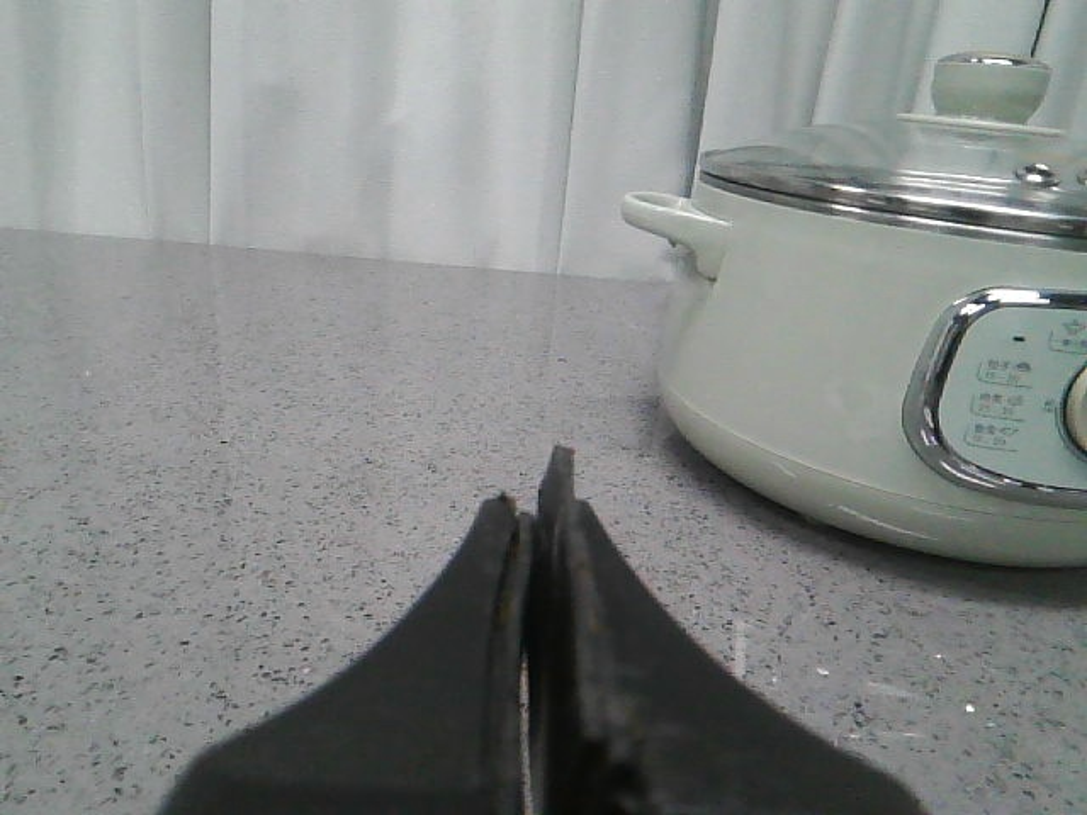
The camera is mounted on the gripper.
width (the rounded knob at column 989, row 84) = 26mm.
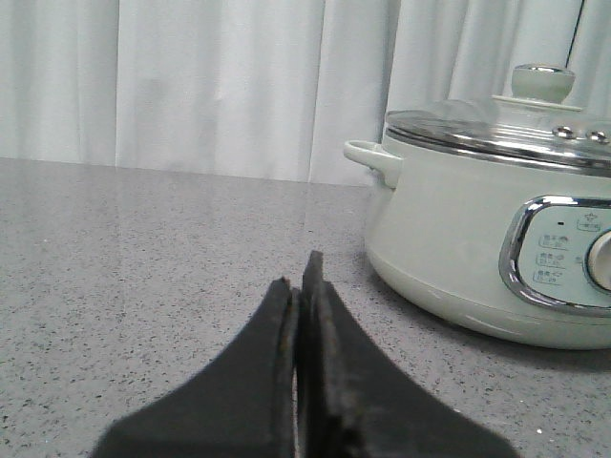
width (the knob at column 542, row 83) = 27mm.
